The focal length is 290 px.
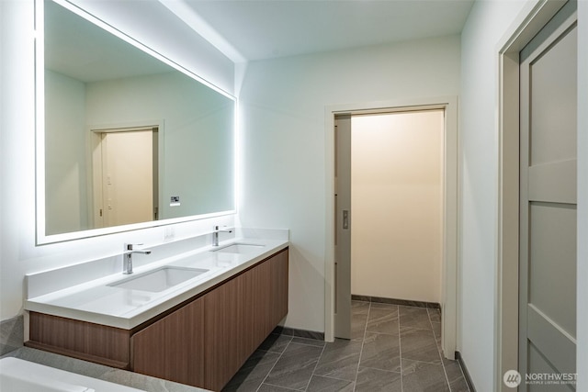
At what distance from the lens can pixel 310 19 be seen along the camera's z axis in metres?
2.14

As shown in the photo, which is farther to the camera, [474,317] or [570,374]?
[474,317]

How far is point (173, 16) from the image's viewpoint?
6.81ft

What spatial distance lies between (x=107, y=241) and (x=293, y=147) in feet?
5.42

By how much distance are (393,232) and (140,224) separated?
2.73 m

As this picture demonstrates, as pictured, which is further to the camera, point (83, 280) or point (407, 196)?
point (407, 196)

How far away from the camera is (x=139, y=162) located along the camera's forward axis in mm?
1907

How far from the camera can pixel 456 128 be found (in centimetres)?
230

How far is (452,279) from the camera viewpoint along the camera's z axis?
234 centimetres

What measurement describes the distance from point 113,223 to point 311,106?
1.82m

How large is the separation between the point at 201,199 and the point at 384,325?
7.17 feet

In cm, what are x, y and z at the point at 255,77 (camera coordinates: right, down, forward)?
(-37, -114, 282)

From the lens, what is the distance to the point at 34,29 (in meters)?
1.26

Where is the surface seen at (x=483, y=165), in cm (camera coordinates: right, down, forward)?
(112, -18, 172)

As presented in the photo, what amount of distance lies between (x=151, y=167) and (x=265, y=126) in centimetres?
116

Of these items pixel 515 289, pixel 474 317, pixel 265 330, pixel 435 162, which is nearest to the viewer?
pixel 515 289

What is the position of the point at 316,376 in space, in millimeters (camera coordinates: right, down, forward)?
(164, 1316, 2129)

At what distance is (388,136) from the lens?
347cm

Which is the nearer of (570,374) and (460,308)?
(570,374)

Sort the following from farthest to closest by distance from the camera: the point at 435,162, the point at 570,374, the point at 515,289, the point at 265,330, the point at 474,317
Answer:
the point at 435,162, the point at 265,330, the point at 474,317, the point at 515,289, the point at 570,374

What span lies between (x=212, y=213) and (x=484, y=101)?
212cm

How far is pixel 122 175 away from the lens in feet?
5.85

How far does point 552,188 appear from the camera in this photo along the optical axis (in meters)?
1.16
